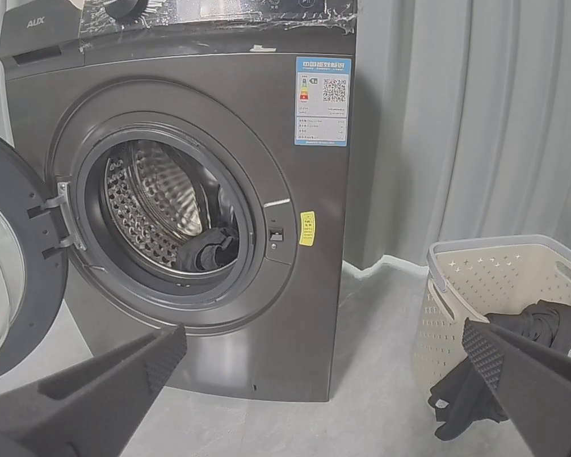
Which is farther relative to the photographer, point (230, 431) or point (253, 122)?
point (230, 431)

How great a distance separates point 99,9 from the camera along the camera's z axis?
0.981ft

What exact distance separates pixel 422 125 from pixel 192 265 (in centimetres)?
81.6

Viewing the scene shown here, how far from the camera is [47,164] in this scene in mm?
435

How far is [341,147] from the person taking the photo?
36.2 cm

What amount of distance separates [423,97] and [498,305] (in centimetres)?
68.3

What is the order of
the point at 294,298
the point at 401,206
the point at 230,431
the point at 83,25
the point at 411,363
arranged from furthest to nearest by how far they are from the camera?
the point at 401,206 → the point at 411,363 → the point at 230,431 → the point at 294,298 → the point at 83,25

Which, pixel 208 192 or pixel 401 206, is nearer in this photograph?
pixel 208 192

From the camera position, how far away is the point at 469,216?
3.194ft

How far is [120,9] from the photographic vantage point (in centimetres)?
28.5

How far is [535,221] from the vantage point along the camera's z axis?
983mm

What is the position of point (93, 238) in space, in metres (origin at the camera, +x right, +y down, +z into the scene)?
(-0.350, 0.028, 0.496)

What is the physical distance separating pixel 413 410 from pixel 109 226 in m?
0.775

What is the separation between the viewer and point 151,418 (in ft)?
2.033

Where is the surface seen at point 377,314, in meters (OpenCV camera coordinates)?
(0.289, 0.282, 0.914)

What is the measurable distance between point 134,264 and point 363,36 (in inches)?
33.87

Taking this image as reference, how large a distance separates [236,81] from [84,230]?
39.4cm

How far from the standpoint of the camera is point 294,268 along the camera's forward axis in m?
0.462

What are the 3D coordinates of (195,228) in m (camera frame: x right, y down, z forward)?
(-0.247, 0.003, 0.804)

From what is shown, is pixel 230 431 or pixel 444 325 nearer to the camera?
pixel 444 325

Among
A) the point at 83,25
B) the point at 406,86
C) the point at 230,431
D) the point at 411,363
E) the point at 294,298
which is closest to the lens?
the point at 83,25

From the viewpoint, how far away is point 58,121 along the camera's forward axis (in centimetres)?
39.3

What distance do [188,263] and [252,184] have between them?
278 millimetres
